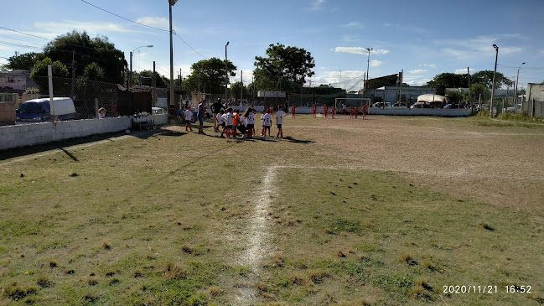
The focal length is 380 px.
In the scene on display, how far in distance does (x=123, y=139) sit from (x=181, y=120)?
1017 cm

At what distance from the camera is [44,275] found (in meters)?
4.08

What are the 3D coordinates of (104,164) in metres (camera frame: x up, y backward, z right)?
(-0.33, -10.65, -4.70)

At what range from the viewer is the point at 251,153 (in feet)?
44.5

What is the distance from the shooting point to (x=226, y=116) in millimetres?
18031

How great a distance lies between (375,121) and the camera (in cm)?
3409

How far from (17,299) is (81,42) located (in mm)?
53782

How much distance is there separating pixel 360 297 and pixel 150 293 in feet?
7.05

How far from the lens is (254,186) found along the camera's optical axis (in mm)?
8727

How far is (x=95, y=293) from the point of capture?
12.5ft

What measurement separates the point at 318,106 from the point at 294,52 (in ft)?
63.7

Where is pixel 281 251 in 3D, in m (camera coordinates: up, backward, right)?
(-1.31, -5.07, 0.12)

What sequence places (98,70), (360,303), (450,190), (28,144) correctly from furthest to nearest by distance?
1. (98,70)
2. (28,144)
3. (450,190)
4. (360,303)

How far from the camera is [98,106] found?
59.5 feet

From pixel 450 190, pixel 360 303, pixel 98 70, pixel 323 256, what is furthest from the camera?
pixel 98 70

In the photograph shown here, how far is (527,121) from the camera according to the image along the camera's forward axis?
3241 centimetres

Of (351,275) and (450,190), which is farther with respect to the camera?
(450,190)

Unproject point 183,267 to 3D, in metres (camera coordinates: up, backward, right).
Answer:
(-1.32, -4.41, -1.02)

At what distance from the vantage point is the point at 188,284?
159 inches

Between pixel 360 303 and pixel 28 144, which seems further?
pixel 28 144

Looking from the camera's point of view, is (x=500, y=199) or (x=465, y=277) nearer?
(x=465, y=277)

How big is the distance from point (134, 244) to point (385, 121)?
33.3 meters

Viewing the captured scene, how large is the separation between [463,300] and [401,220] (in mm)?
2579
